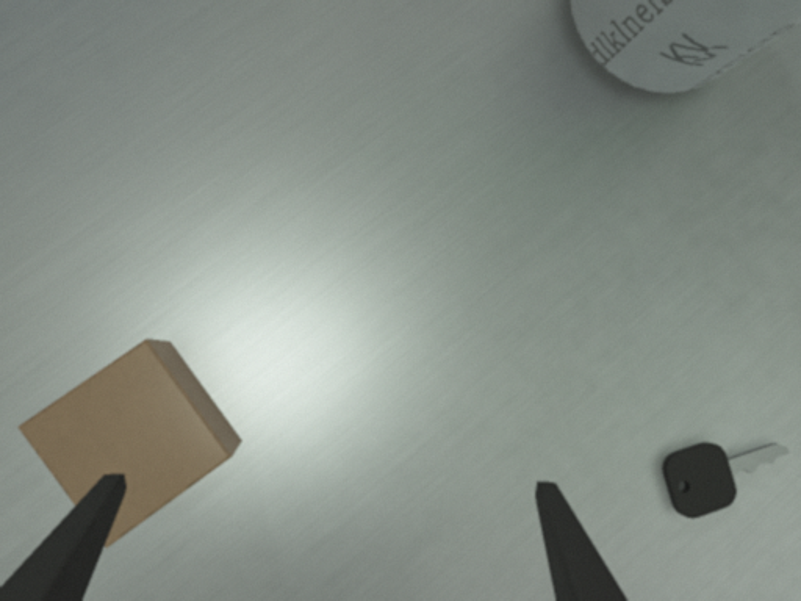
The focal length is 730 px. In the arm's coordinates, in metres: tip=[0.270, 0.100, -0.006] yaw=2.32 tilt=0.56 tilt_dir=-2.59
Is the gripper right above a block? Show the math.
Block: at (133, 432)
Where the gripper would land: (319, 437)
Offset right in the picture ≈ -0.048 m
Offset up in the picture ≈ 0.005 m
Picture right, in the arm's axes = (cos(yaw), sin(yaw)) = (cos(2.32), sin(2.32)) = (-0.681, 0.732)
Picture up, in the arm's axes = (-sin(yaw), cos(yaw)) = (-0.732, -0.681)
Move = offset right × picture right + offset up × picture up = -0.048 × (-0.681, 0.732) + 0.005 × (-0.732, -0.681) = (0.029, -0.039) m
Target = tip + move = (0.270, 0.100) + (0.029, -0.039) = (0.299, 0.061) m
Distance to move = √(0.029² + (-0.039)²) = 0.049 m
Lined up (within 0.02 m)? 0.049 ≥ 0.02, so no
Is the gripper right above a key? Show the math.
Key: at (711, 475)
Where the gripper would land: (319, 437)
Offset right in the picture ≈ 0.130 m
Offset up in the picture ≈ -0.012 m
Picture right, in the arm's axes = (cos(yaw), sin(yaw)) = (cos(2.32), sin(2.32)) = (-0.681, 0.732)
Picture up, in the arm's axes = (-sin(yaw), cos(yaw)) = (-0.732, -0.681)
Move = offset right × picture right + offset up × picture up = 0.130 × (-0.681, 0.732) + (-0.012) × (-0.732, -0.681) = (-0.080, 0.103) m
Target = tip + move = (0.270, 0.100) + (-0.080, 0.103) = (0.190, 0.203) m
Distance to move = √((-0.080)² + 0.103²) = 0.130 m
Lined up (within 0.02 m)? 0.130 ≥ 0.02, so no
